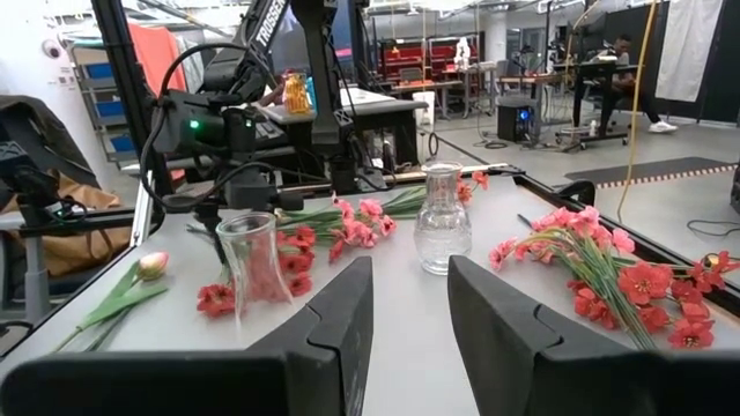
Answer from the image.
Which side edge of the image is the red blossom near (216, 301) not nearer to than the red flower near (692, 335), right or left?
right

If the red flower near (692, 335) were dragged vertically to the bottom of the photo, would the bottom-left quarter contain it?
no

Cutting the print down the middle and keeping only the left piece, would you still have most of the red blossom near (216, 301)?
yes

